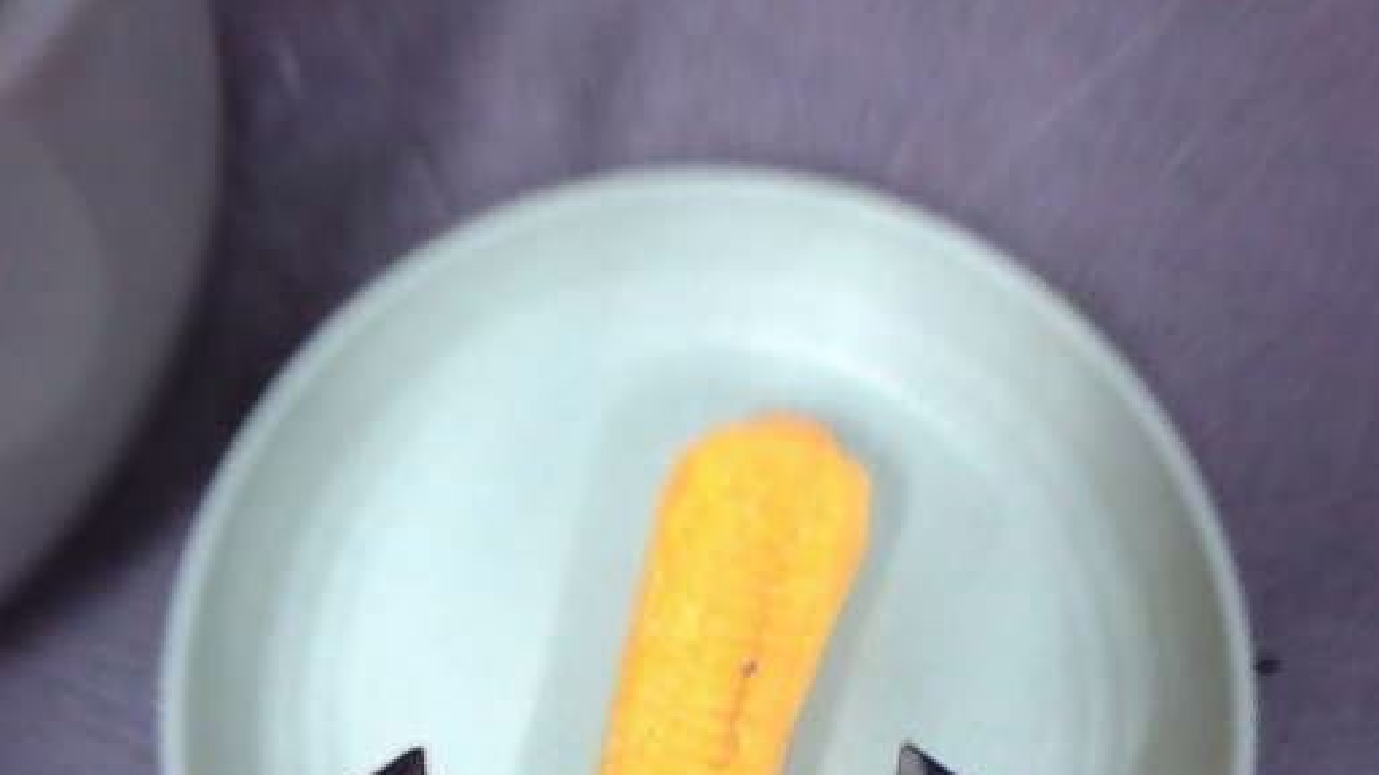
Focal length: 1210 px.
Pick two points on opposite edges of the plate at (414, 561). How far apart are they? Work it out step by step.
Physical span ≈ 20.0 cm
Edges: (164, 681), (1248, 681)
Span in pixels = 1248 - 164 = 1084 px
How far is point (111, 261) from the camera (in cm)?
20.9
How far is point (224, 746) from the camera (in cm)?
23.6
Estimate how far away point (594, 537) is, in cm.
25.4
